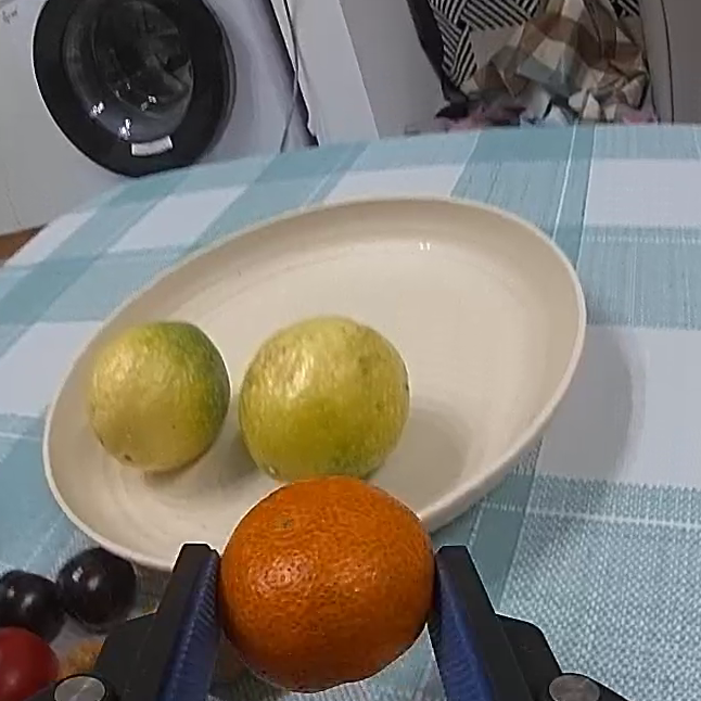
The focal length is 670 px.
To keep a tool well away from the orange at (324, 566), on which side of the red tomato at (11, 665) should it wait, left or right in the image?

left

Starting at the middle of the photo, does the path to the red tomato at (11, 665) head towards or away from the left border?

towards

